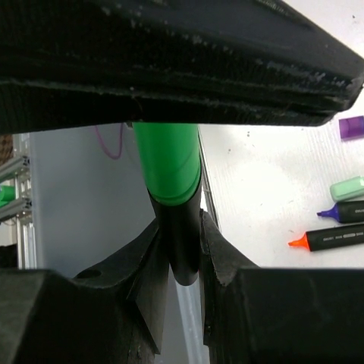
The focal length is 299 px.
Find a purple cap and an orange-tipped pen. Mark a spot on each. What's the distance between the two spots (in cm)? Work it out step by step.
Purple cap: pixel (352, 127), depth ≈ 38.9 cm
Orange-tipped pen: pixel (332, 239), depth ≈ 38.4 cm
Offset across the image ≈ 14.9 cm
Depth offset = 38.9 - 38.4 = 0.5 cm
Distance = sqrt(offset across the image^2 + depth offset^2) = sqrt(14.9^2 + 0.5^2) = 14.9 cm
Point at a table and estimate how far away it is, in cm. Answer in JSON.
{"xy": [280, 151], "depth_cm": 44.8}
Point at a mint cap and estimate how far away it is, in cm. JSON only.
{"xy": [349, 188], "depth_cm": 38.0}
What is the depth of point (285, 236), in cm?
43.0
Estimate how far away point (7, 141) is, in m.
1.109
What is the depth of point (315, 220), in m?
0.411
